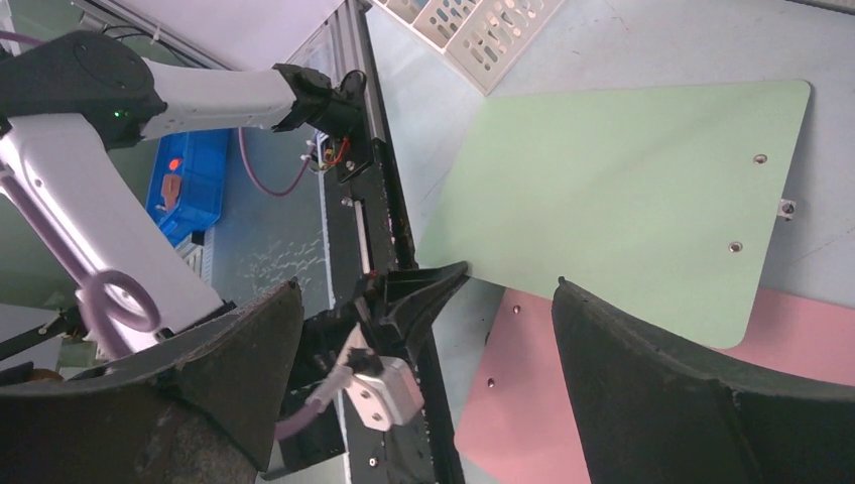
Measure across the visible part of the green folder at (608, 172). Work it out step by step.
Actual span ≈ 31.6 cm
Opposite edges: (467, 134), (775, 218)
Span in the image = sqrt((775 - 467)^2 + (218 - 134)^2) = 319 px
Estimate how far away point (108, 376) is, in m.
0.074
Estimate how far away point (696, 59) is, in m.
0.378
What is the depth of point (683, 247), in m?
0.333
